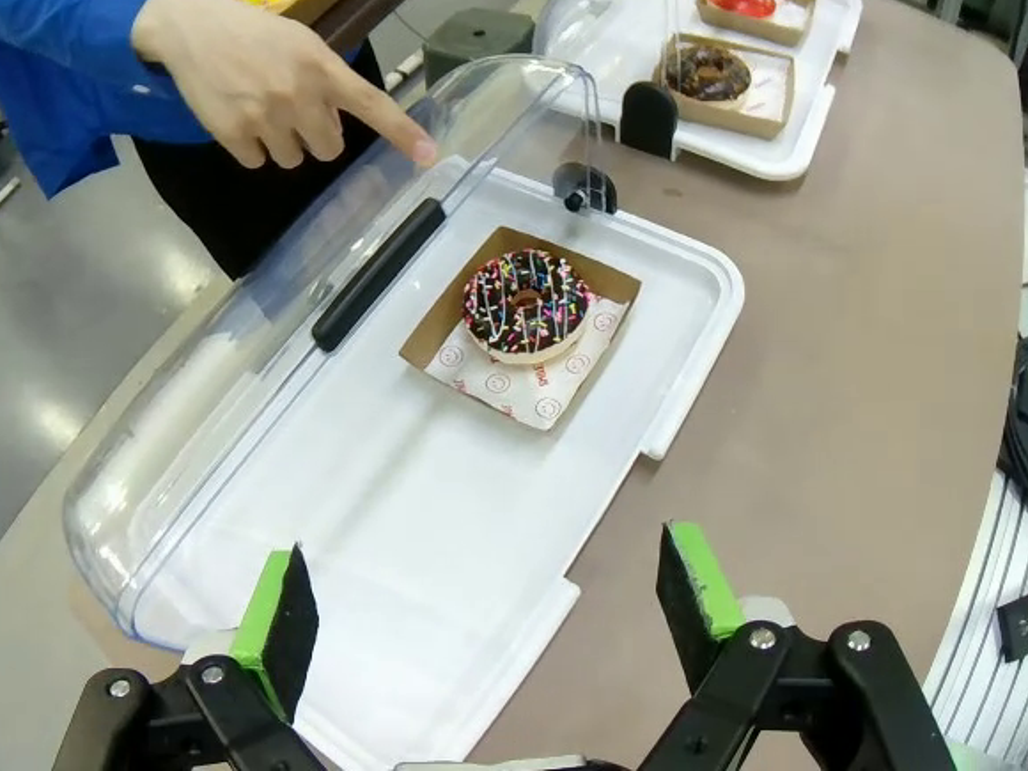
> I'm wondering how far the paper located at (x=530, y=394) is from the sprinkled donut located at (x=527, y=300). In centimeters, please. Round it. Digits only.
7
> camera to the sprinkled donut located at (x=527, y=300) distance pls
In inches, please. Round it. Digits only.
19
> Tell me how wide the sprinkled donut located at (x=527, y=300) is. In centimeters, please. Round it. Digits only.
9
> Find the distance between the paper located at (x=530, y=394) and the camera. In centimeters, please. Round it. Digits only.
46
